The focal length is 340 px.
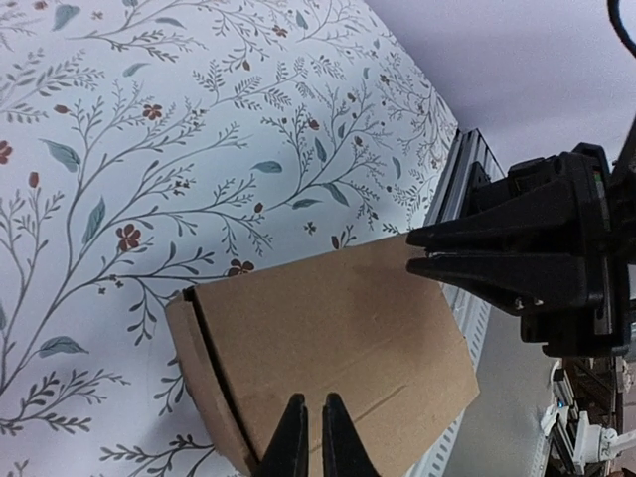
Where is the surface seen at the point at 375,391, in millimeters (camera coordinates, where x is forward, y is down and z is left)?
(165, 84, -32)

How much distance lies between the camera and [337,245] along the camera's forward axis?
270 mm

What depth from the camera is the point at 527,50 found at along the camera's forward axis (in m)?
0.427

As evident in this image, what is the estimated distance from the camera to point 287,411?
80mm

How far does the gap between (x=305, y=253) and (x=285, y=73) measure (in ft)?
0.561

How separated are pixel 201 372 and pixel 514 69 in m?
0.610

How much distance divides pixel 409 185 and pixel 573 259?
0.265 metres

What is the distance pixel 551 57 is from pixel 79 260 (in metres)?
0.652

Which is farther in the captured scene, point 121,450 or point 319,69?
point 319,69

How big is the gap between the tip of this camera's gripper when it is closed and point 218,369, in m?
0.055

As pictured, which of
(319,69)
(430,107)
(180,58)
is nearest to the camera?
(180,58)

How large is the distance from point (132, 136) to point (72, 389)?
0.152 meters

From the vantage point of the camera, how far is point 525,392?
443 mm

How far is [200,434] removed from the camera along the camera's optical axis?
0.533ft

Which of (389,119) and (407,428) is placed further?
(389,119)

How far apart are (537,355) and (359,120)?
21.02 inches

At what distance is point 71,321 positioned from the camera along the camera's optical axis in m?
0.139

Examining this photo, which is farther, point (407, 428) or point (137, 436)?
point (407, 428)

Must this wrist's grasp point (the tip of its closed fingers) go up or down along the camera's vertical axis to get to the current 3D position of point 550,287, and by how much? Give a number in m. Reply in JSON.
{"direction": "up", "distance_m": 0.031}

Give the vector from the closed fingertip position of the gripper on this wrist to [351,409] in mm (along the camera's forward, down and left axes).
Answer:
(59, 35, -18)

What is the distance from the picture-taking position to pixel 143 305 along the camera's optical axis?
0.548 feet

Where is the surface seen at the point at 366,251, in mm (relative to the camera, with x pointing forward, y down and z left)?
(201, 11, -31)

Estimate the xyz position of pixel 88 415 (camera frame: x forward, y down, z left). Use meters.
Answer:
(0.129, 0.094, 0.116)

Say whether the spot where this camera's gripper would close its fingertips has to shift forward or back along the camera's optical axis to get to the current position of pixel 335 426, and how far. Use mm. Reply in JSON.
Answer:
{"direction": "back", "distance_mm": 20}

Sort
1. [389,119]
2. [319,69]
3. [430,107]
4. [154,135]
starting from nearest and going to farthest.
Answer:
[154,135] → [319,69] → [389,119] → [430,107]

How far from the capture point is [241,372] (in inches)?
5.17

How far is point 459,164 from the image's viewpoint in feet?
1.566
